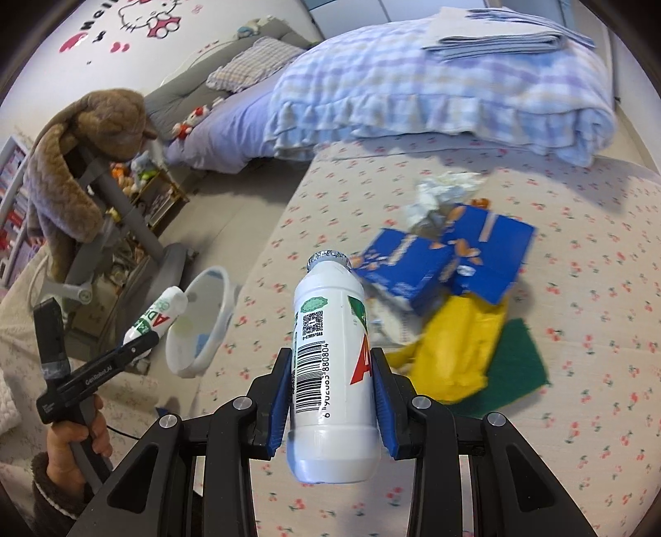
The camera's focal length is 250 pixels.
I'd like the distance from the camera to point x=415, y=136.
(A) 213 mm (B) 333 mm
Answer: B
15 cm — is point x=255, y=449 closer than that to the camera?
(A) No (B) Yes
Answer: B
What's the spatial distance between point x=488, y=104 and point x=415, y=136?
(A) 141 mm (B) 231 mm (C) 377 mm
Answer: A
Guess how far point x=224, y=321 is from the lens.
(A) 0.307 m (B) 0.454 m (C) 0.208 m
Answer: A
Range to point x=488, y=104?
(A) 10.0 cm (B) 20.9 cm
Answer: B
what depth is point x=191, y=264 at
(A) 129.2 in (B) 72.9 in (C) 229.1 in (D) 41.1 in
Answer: D
